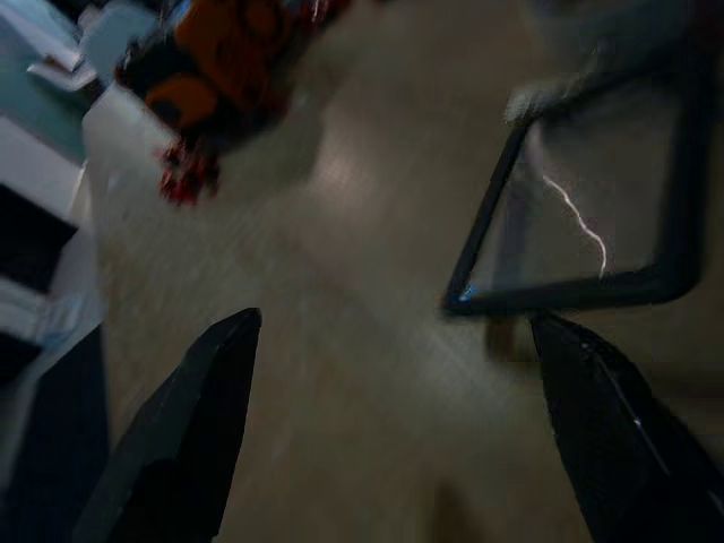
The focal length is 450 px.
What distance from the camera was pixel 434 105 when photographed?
231 millimetres

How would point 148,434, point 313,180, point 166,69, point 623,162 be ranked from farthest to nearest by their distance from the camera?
point 166,69
point 313,180
point 623,162
point 148,434

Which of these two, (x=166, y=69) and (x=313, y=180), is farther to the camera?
(x=166, y=69)

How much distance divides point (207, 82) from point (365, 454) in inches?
11.86

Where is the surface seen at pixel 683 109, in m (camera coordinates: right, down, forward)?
(0.104, -0.053, 0.144)

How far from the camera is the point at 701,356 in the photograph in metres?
0.107

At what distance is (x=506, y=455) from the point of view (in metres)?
0.120

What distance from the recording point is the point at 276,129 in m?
0.331

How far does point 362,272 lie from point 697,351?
0.392ft

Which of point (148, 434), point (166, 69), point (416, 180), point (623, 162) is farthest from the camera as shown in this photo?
point (166, 69)

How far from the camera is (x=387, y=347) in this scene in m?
0.162

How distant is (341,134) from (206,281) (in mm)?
121

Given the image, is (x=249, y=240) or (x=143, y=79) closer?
(x=249, y=240)

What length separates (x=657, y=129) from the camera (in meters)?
0.145

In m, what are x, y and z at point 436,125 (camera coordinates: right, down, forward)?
(0.036, -0.072, 0.221)

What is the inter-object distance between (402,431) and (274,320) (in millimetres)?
94

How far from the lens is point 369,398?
6.12 inches

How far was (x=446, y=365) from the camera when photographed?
0.144 m

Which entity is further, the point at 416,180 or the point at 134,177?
the point at 134,177

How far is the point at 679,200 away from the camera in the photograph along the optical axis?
12.7 cm

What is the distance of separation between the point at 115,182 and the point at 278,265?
0.378m

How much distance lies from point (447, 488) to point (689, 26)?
0.181 m

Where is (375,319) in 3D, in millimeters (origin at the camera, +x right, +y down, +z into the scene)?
(5, 19, 174)
